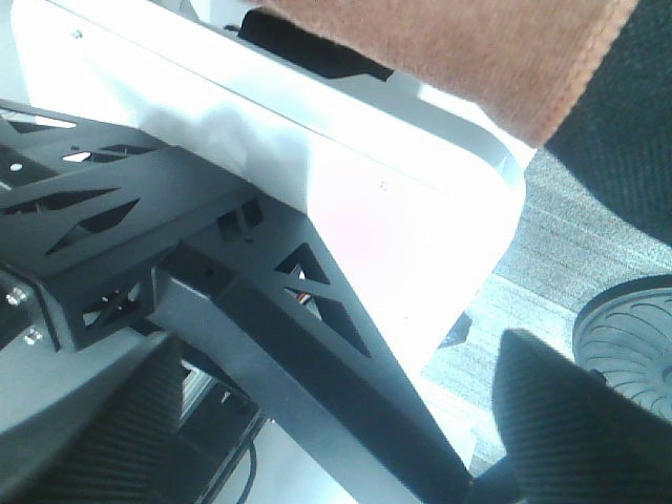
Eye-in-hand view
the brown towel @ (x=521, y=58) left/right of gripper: Right.
